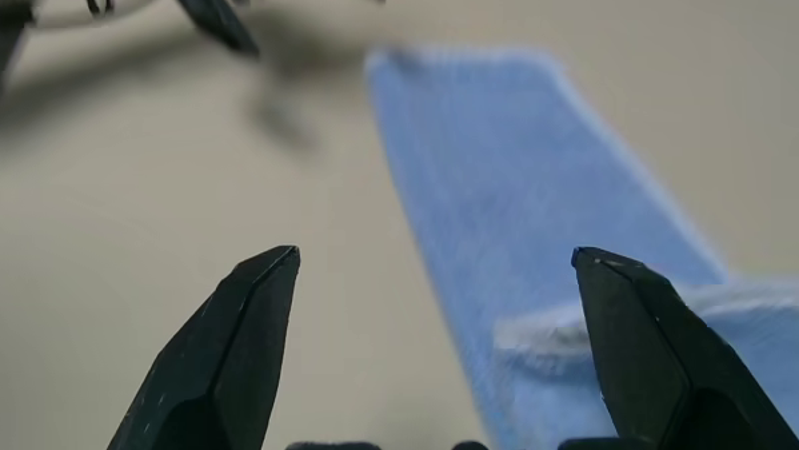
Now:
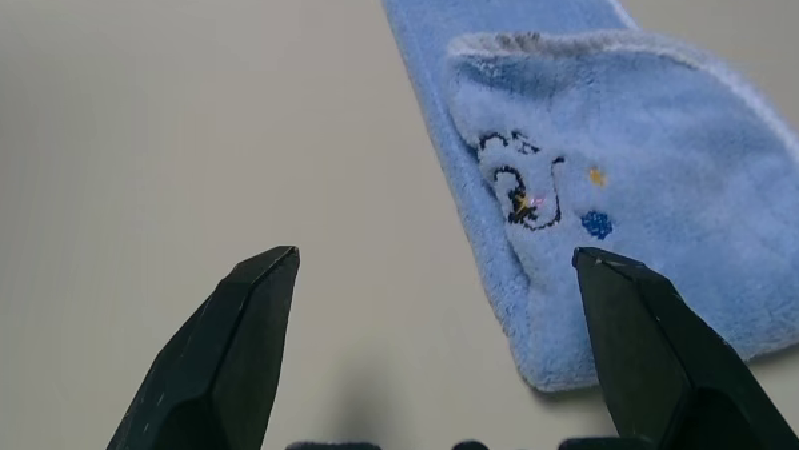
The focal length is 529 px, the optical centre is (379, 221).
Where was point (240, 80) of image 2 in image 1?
hidden
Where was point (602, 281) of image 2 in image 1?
on the gripper
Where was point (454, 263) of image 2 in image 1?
out of view
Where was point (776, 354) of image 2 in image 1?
out of view
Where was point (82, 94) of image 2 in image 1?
[75, 385]
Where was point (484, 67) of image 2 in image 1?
[542, 365]
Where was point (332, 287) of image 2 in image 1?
out of view
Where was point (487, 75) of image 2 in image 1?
[546, 374]
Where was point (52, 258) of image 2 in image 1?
out of view
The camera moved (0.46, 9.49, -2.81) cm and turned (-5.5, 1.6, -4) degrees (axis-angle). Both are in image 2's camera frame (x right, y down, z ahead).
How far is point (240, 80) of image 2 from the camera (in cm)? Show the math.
Same point in image 1: hidden, so can't triangulate
Estimated depth ~ 24.3 cm
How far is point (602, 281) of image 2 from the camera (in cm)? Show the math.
Same point in image 1: it moves with the camera, so can't triangulate
Estimated depth ~ 10.7 cm
